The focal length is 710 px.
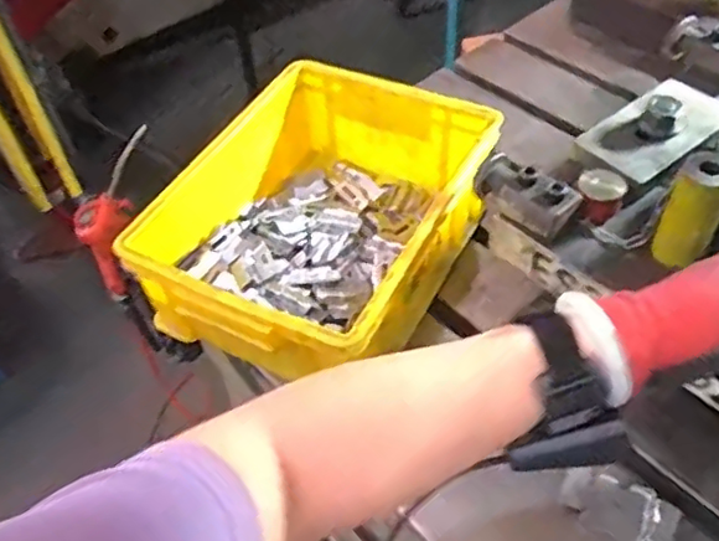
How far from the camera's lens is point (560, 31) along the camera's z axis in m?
1.113

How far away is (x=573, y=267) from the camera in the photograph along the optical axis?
1.978 ft

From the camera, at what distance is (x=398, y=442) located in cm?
36.8

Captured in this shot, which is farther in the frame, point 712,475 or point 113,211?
point 113,211

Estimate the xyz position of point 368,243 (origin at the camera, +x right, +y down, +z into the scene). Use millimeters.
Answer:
(9, -27, 714)

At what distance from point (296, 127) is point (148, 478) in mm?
623

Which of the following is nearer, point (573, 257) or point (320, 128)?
point (573, 257)

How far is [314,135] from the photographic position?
900mm

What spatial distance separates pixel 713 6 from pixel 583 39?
7.23 inches

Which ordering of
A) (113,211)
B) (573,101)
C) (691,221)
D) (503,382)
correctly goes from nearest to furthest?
(503,382) → (691,221) → (113,211) → (573,101)

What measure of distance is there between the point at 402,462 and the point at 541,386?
0.271 feet

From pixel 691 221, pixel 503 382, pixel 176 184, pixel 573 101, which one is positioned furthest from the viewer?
pixel 573 101

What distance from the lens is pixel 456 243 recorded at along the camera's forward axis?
787 millimetres

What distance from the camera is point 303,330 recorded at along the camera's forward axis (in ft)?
1.951

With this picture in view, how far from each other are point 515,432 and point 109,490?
209mm

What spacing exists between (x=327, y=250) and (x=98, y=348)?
1563 millimetres

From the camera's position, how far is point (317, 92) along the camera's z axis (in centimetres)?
84.9

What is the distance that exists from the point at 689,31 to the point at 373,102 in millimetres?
351

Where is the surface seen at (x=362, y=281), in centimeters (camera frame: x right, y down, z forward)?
(0.3, 1.0, 67.4)

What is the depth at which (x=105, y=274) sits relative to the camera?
865mm

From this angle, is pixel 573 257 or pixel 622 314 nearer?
pixel 622 314

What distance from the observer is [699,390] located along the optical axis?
562 mm

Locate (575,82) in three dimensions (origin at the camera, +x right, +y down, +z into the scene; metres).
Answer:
(0.312, -0.271, 1.026)
